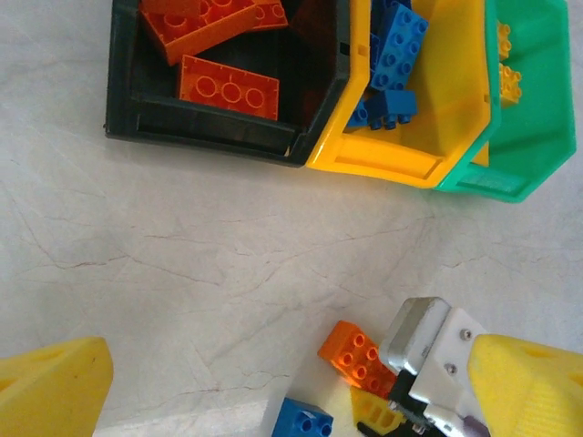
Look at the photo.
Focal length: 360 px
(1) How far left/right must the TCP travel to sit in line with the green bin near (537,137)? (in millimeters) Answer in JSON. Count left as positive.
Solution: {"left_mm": -231}
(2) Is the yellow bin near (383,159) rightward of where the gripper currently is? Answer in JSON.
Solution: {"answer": true}
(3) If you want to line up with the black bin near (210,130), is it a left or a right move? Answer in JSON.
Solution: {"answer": "left"}
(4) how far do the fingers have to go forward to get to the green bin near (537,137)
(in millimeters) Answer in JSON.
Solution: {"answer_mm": 257}
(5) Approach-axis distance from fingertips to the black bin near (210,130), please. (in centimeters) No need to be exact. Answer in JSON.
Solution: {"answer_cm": 14}
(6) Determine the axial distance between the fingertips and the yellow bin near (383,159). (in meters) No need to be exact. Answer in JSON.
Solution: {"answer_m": 0.18}
